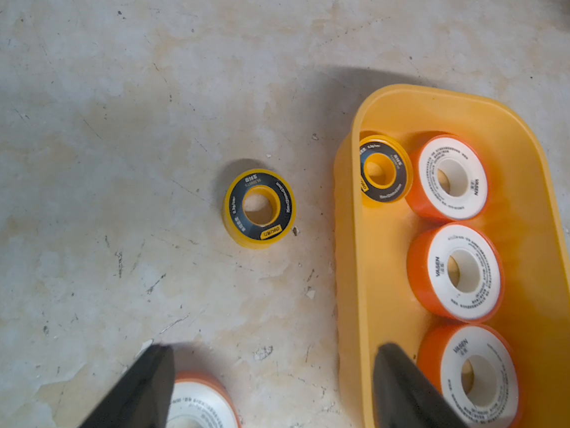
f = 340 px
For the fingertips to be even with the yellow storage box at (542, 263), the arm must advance 0.129 meters.
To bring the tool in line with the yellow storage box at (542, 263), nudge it right.
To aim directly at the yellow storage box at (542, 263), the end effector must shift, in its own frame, down.
